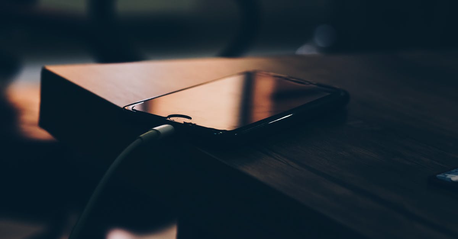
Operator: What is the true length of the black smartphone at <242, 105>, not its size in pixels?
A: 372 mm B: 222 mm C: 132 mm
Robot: C
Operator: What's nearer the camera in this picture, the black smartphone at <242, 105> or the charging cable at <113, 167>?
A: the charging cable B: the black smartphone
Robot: A
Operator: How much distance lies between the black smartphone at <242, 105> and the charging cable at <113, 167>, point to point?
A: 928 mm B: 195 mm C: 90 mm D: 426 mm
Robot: C
